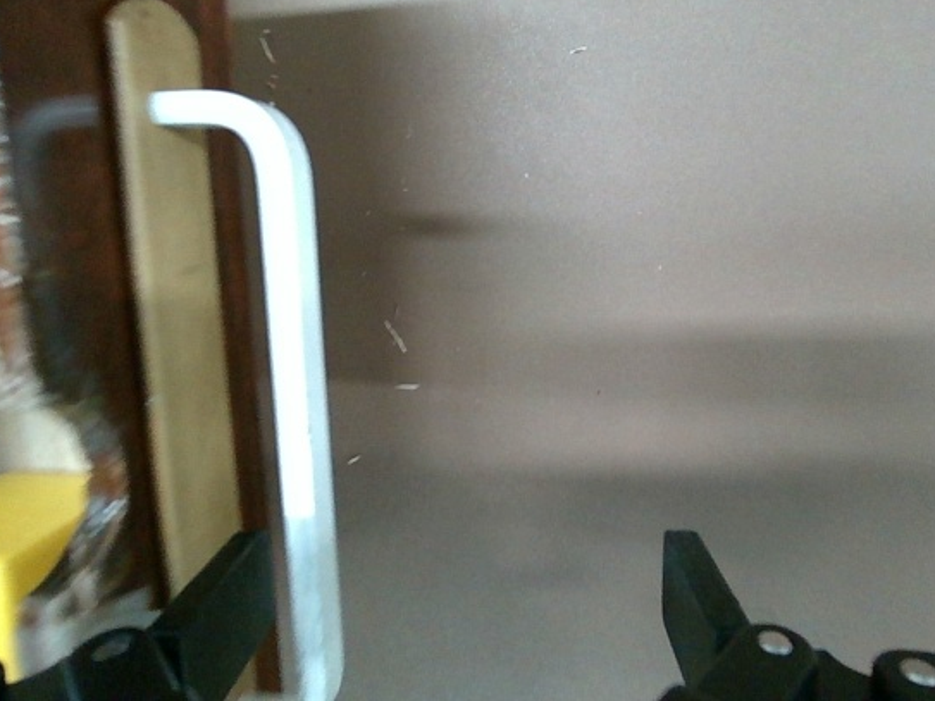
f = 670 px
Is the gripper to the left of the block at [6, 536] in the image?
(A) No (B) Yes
(A)
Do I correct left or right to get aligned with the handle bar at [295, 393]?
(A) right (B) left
(B)
